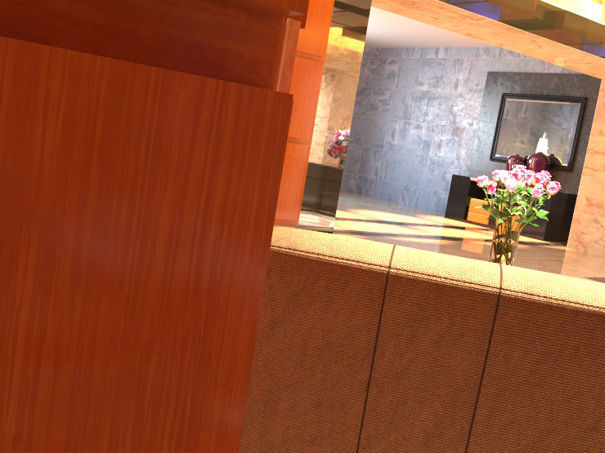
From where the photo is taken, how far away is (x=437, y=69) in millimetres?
15714

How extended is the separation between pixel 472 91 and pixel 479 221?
297 cm

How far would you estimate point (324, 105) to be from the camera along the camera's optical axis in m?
7.15

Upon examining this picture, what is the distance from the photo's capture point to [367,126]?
681 inches

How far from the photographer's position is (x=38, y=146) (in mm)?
365

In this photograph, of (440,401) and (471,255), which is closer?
(440,401)

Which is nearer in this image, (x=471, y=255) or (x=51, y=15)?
(x=51, y=15)

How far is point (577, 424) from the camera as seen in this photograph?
975 mm

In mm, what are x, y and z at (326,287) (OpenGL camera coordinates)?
(33, -85, -1003)

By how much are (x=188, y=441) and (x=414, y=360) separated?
0.59 meters

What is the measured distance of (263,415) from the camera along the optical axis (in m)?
1.07

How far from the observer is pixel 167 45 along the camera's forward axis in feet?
1.40

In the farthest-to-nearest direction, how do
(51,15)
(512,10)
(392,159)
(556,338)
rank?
(392,159), (512,10), (556,338), (51,15)

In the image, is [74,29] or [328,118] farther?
[328,118]

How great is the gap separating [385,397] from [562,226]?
501 inches

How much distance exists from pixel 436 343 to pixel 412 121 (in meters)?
15.6

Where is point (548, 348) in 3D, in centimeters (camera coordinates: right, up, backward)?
(32, -16, -96)

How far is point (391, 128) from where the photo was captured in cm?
1670

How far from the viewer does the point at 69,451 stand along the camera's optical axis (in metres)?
0.41

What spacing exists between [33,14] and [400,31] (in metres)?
14.7

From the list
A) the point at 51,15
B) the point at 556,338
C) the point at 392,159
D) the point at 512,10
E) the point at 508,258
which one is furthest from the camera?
the point at 392,159

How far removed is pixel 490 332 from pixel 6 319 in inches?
28.6

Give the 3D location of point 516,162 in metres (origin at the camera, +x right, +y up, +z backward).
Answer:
(3.90, 1.18, -13.52)
